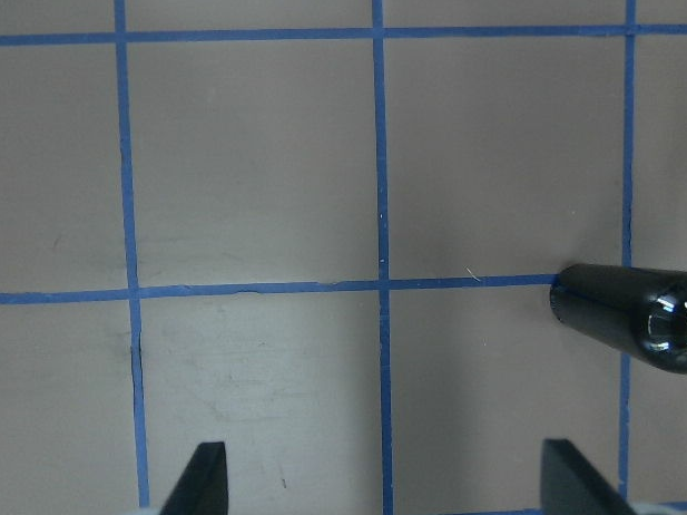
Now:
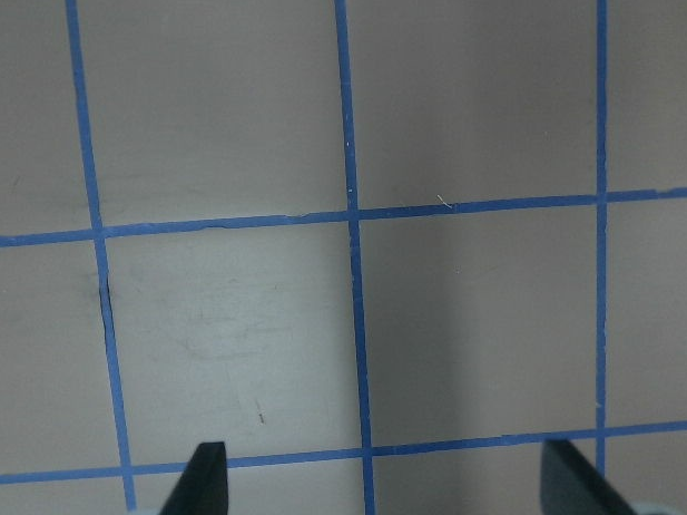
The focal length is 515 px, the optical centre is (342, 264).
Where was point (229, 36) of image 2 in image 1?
[272, 110]
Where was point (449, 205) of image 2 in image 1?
[477, 278]
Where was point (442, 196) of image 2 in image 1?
[471, 269]
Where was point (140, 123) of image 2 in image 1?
[182, 189]
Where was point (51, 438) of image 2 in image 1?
[73, 496]
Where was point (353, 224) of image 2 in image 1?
[383, 293]
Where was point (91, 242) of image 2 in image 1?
[126, 302]
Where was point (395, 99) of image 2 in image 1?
[429, 175]
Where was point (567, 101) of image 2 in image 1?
[594, 183]
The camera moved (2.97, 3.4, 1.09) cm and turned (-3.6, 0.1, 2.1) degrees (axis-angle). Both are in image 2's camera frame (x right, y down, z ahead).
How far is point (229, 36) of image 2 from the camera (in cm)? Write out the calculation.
Same point in image 1: (272, 110)
Lens distortion: small
Corrected for the turn = (272, 110) rotated by (3.6, -0.1, -2.1) degrees = (263, 77)
Parallax in y = 77 - 36 = 41 px
Pixels from centre = 77 - 264 = -187 px
Depth = (focal length * move down - pixels from centre * move ahead) / parallax = (515 * 3.4 - (-187) * 1.09) / 41 = (1751 - (-203.83)) / 41 = 1954.83 / 41 = 47.7 cm
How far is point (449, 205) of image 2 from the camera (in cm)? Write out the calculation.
Same point in image 1: (477, 278)
Lens distortion: small
Corrected for the turn = (477, 278) rotated by (3.6, -0.1, -2.1) degrees = (476, 241)
Parallax in y = 241 - 205 = 36 px
Pixels from centre = 241 - 264 = -23 px
Depth = (focal length * move down - pixels from centre * move ahead) / parallax = (515 * 3.4 - (-23) * 1.09) / 36 = (1751 - (-25.07)) / 36 = 1776.07 / 36 = 49.3 cm
